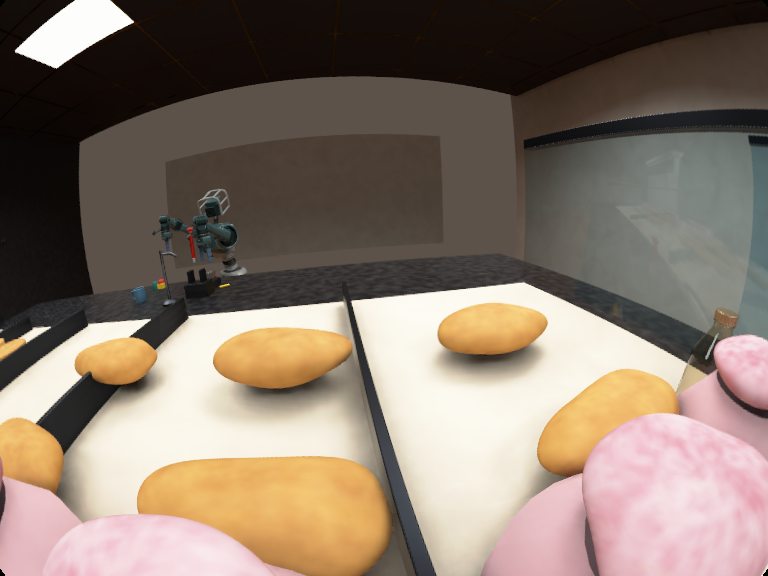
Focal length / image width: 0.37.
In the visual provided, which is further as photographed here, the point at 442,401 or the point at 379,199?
the point at 379,199

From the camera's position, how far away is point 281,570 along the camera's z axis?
0.124 m

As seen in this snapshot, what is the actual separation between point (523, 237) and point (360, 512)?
554.1 centimetres

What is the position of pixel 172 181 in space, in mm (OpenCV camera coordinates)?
(-6807, -3428, 7028)

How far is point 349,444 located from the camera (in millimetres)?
375

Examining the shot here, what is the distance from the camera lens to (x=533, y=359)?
1.834 ft

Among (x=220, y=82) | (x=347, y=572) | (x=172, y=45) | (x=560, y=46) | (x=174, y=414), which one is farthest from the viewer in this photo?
(x=220, y=82)

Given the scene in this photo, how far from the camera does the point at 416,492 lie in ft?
0.945

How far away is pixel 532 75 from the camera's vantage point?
318.0 cm

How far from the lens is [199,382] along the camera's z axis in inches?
20.04

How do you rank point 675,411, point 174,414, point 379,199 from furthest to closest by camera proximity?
1. point 379,199
2. point 174,414
3. point 675,411

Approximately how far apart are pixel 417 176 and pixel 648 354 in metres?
8.919

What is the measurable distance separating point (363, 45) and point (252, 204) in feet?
20.937

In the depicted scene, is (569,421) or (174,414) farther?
(174,414)

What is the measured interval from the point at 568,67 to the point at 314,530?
16.337 feet

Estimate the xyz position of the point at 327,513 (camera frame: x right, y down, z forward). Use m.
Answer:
(-0.046, 0.183, 0.180)

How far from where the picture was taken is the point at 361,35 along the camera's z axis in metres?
2.460

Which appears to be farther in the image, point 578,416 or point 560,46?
point 560,46

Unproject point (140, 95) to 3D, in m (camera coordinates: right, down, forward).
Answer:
(-3.580, -2.830, 2.424)

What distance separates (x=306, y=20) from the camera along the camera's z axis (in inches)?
79.35

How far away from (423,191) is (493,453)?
9.120 meters

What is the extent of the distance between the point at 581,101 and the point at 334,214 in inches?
280.67

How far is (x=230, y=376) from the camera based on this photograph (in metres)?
0.430
